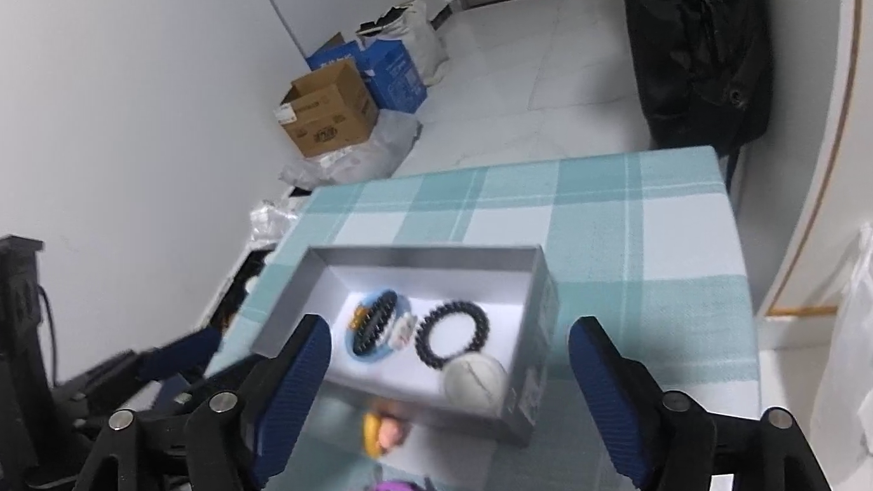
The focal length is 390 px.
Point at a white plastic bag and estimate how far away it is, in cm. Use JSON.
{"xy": [375, 158], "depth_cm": 116.7}
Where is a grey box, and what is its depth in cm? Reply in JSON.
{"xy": [509, 281], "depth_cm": 23.8}
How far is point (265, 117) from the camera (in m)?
1.172
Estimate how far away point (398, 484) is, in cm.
18.5
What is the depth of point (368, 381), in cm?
25.3
